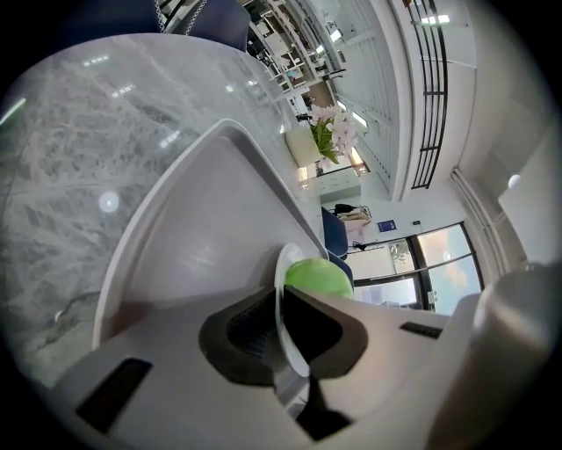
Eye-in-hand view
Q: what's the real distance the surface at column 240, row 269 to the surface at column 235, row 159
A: around 103 mm
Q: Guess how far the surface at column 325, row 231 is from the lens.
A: around 837 mm
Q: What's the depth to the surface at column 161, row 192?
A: around 60 mm
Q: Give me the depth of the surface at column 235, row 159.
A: around 120 mm
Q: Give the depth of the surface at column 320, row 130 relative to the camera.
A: around 294 mm
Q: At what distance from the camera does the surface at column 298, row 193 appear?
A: around 333 mm
